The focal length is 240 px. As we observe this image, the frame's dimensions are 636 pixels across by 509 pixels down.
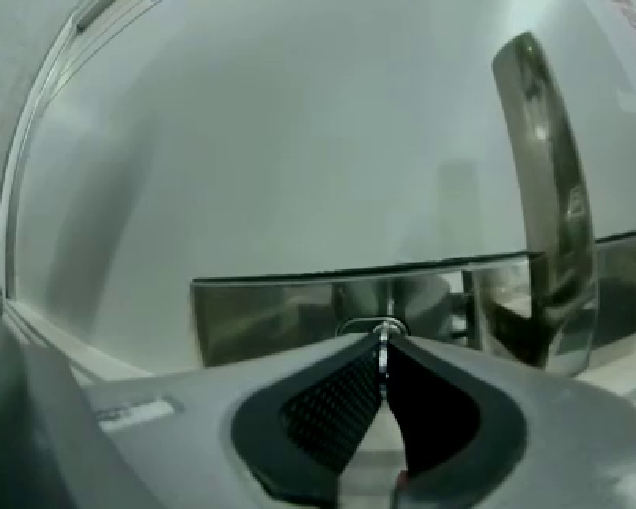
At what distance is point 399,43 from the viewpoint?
4.83 inches

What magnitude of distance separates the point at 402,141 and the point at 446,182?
0.04 meters

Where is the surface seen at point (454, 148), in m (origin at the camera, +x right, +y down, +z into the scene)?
(0.077, -0.061, 0.113)

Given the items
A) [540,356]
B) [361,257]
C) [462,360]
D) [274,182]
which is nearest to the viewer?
[540,356]

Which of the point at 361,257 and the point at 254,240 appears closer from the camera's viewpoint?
the point at 361,257

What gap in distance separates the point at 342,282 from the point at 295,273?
0.099 feet

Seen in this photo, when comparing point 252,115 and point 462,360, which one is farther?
point 252,115

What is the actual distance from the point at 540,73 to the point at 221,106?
0.21 m

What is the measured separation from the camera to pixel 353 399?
94 millimetres

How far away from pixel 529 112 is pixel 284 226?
0.14 m

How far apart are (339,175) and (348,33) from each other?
12.0cm

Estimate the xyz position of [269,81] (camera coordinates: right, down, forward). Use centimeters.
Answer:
(-4.4, -12.8, 15.7)

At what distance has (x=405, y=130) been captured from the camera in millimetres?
123

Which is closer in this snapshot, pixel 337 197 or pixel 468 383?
pixel 468 383

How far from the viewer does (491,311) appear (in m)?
0.10

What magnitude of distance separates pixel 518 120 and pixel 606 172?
0.386 ft

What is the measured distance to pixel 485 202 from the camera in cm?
10.7

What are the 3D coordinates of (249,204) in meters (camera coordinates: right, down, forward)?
(-0.046, -0.032, 0.158)

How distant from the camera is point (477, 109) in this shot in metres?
0.11

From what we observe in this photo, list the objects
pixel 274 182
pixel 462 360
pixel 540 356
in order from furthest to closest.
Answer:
pixel 274 182
pixel 462 360
pixel 540 356

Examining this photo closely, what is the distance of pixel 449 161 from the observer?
0.374 ft

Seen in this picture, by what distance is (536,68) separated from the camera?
42mm

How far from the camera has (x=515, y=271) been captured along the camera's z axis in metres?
0.10
